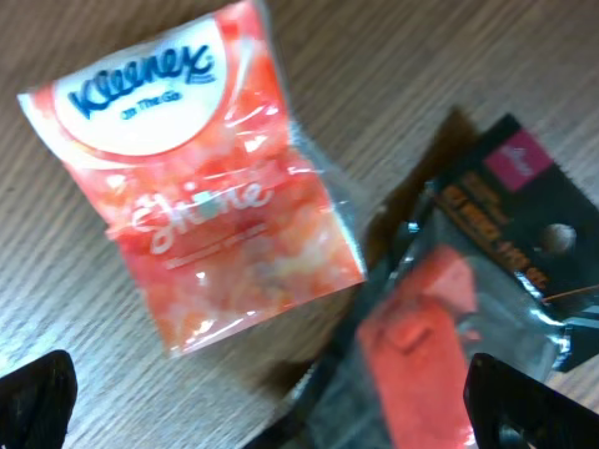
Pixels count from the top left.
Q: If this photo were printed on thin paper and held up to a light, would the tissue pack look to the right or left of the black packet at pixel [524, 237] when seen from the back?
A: right
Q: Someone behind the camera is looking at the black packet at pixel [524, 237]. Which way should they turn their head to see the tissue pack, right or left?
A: left
